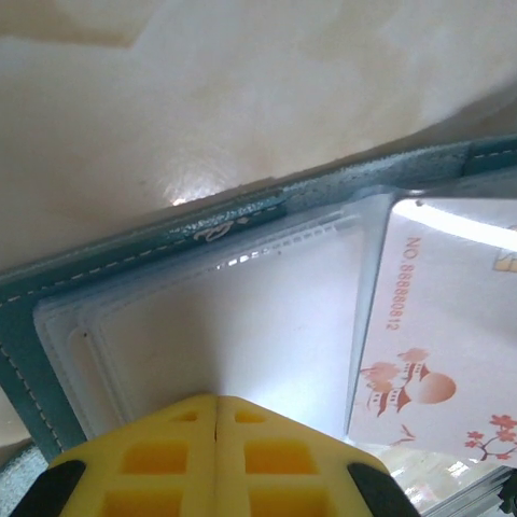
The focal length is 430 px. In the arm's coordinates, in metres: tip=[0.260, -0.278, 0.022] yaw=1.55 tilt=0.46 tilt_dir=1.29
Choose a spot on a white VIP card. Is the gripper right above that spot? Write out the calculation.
White VIP card: at (455, 381)
Where the gripper would land: (198, 385)
Gap right in the picture ≈ 0.063 m
Gap up in the picture ≈ -0.005 m
Picture right, in the arm's axes = (cos(yaw), sin(yaw)) = (cos(1.55), sin(1.55)) = (0.021, 1.000)
Picture up, in the arm's axes = (-sin(yaw), cos(yaw)) = (-1.000, 0.021)
Move = gap right × picture right + gap up × picture up = 0.063 × (0.021, 1.000) + (-0.005) × (-1.000, 0.021) = (0.006, 0.063) m
New position = tip + move = (0.260, -0.278) + (0.006, 0.063) = (0.266, -0.215) m
Distance to move = √(0.006² + 0.063²) = 0.063 m
Lined up (within 0.02 m)? 0.063 ≥ 0.02, so no
